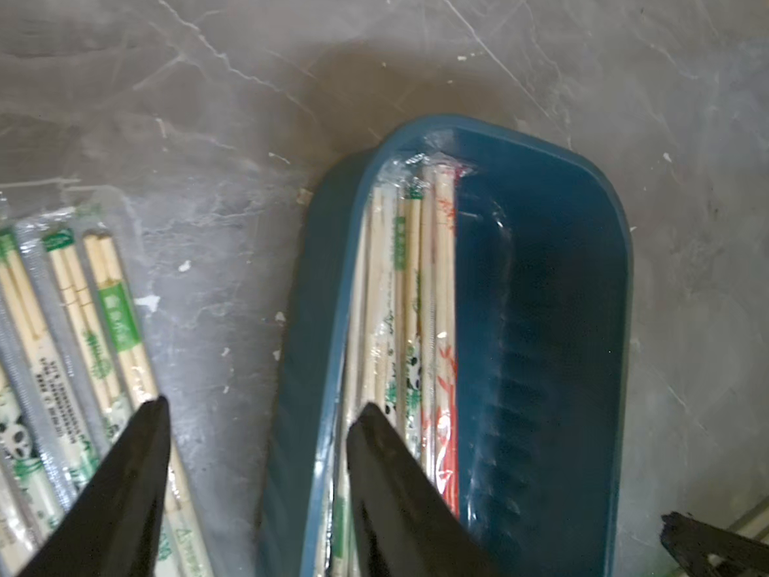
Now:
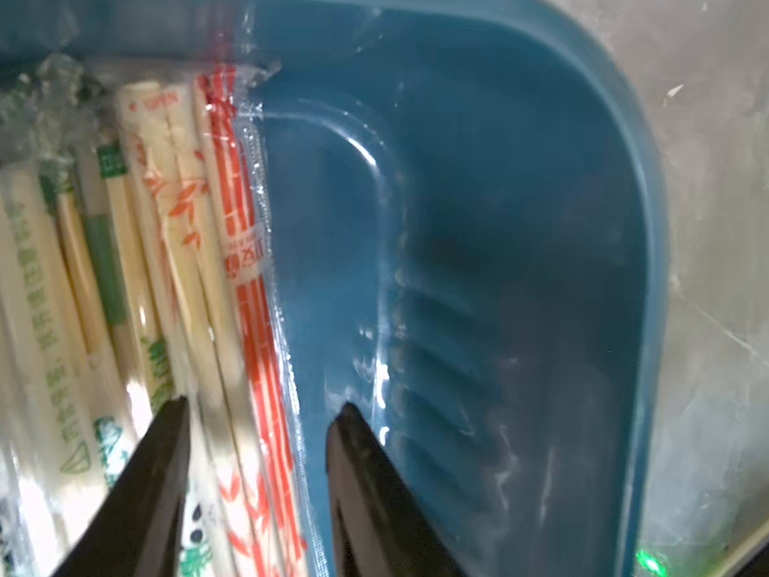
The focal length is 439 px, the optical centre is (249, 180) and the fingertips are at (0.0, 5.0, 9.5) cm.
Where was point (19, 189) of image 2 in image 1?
[400, 193]
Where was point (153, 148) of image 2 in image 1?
[441, 189]
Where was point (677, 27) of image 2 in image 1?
[632, 196]
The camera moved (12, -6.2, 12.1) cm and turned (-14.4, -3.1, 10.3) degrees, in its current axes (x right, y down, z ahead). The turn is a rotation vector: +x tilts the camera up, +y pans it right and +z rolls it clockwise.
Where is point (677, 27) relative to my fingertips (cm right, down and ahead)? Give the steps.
Match in image 1: (632, 196)
Lens distortion: small, but non-square pixels can throw off triangulation
Depth ≈ 16.4 cm
Right of the camera ≈ 16.1 cm
Down from the camera ≈ -5.3 cm
Offset = (right, down, depth) - fingertips = (16.1, -5.3, 16.4) - (0.0, 5.0, 9.5) = (16.1, -10.3, 6.9) cm
Would the fingertips close on that exact spot? no
